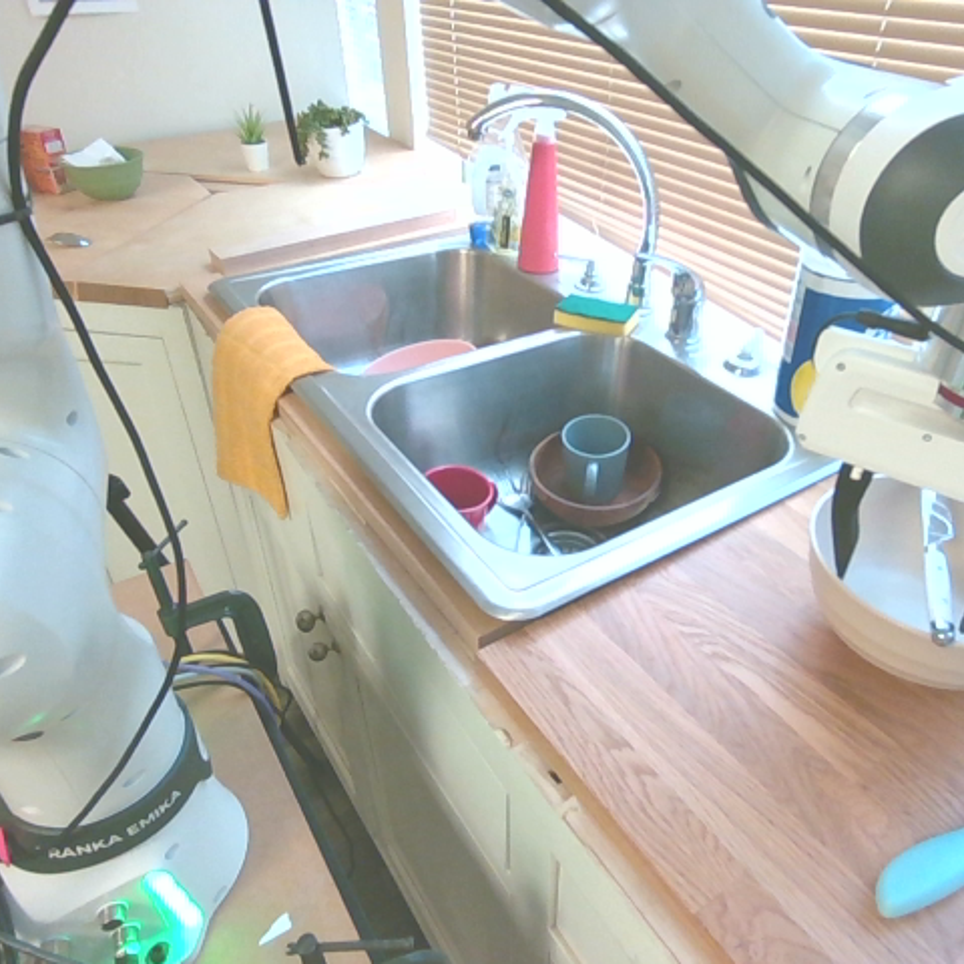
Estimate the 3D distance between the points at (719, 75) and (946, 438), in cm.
24.2
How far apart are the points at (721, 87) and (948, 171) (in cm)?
13.2
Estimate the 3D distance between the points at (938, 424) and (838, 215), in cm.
16.8
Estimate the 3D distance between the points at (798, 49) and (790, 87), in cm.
1.8
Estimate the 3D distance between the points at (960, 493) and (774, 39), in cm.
27.7
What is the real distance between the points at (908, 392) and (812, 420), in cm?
6.0
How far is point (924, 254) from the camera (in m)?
0.343
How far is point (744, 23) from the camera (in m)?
0.391
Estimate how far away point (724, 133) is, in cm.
43.0
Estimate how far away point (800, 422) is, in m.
0.513
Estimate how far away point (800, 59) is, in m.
0.412
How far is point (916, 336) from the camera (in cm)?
46.1
